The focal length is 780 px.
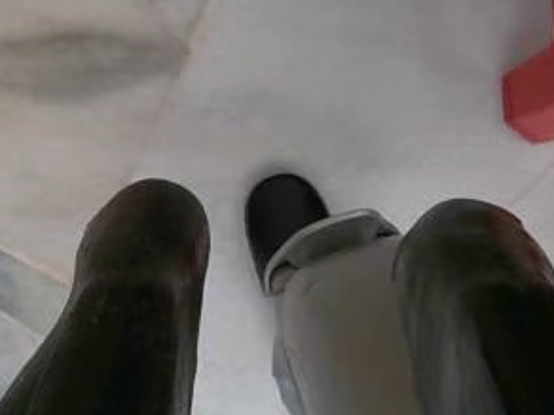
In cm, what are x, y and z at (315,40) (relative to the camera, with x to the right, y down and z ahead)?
(3.0, -13.5, 62.5)

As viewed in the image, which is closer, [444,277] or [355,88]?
[444,277]

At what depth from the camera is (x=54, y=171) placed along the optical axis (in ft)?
2.065

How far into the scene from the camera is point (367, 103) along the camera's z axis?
2.062ft

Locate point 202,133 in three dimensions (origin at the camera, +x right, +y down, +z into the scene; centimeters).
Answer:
(-6.2, -6.1, 62.9)

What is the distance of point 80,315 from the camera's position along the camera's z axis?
0.237ft

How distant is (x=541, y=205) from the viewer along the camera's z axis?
63.6 cm

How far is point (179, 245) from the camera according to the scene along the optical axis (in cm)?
8.9

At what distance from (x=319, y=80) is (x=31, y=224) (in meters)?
0.264

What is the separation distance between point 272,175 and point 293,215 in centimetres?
4.3

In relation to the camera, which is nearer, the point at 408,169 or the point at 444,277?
the point at 444,277

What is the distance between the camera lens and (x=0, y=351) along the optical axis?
63.8 cm

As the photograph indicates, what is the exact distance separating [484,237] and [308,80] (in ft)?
1.794

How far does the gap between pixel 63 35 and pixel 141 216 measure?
571 millimetres

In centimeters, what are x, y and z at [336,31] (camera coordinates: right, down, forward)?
(4.7, -14.2, 62.4)

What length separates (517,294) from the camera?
0.256 ft

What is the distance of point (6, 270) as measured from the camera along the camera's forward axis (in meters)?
0.634

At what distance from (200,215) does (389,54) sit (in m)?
0.547

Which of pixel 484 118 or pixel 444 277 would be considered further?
pixel 484 118

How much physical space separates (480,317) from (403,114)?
1.854 feet

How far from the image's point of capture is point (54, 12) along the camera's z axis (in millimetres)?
621
